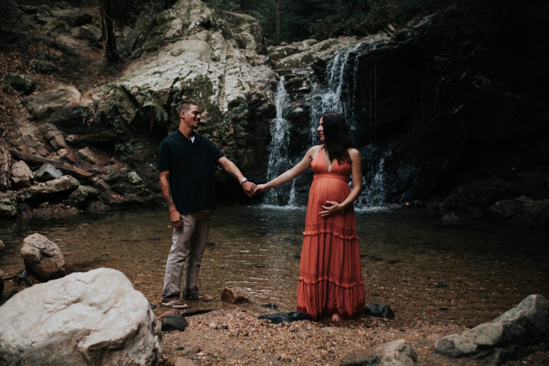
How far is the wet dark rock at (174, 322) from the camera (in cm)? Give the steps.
Edge pixels: (161, 322), (187, 322)
Actual size ≈ 24.5 cm
Apparent size = 187 - 161 = 26 px
Focal length ≈ 370 px
Distance from the camera = focal length · actual size / apparent size = 370 · 24.5 / 26 = 348.7 cm
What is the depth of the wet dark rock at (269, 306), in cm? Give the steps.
Edge pixels: (262, 305), (277, 308)
Actual size ≈ 17.8 cm
Apparent size = √((277 - 262)² + (308 - 305)²) = 15 px
Distance from the camera = focal length · actual size / apparent size = 370 · 17.8 / 15 = 439.1 cm
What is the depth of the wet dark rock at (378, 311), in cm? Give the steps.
Edge pixels: (363, 310), (394, 313)
Actual size ≈ 32.1 cm
Apparent size = √((394 - 363)² + (313 - 310)²) = 31 px
Distance from the camera = focal length · actual size / apparent size = 370 · 32.1 / 31 = 383.1 cm
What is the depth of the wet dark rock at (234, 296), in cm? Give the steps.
Edge pixels: (221, 293), (249, 300)
Actual size ≈ 34.1 cm
Apparent size = √((249 - 221)² + (300 - 293)²) = 29 px
Distance from the camera = focal length · actual size / apparent size = 370 · 34.1 / 29 = 435.1 cm
